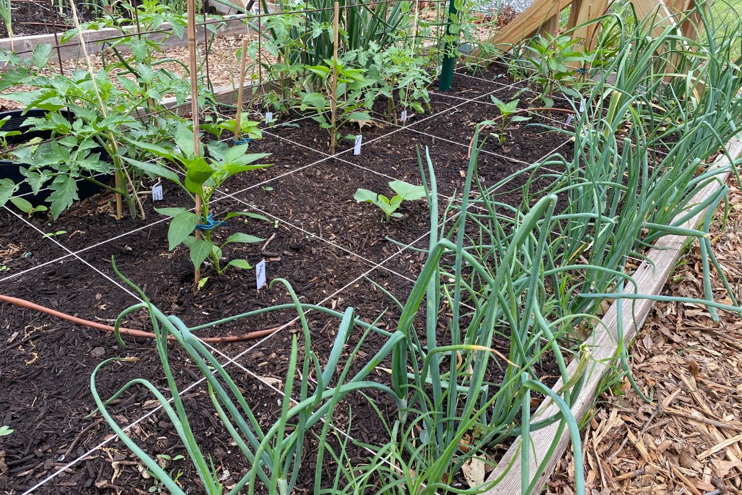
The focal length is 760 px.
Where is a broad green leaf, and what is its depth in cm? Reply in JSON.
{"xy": [152, 148], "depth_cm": 155.7}
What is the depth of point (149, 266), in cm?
177.2
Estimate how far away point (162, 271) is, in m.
1.758
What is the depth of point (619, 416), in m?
1.539
